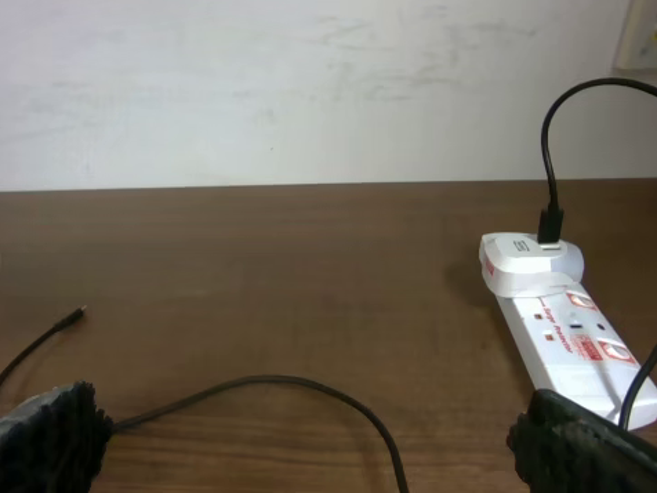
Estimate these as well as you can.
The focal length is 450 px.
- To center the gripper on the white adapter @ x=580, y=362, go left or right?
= right
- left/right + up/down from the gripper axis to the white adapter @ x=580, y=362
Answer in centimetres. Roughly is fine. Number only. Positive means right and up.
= [17, -12]
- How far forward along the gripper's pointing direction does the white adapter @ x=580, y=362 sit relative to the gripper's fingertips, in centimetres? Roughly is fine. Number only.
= 16
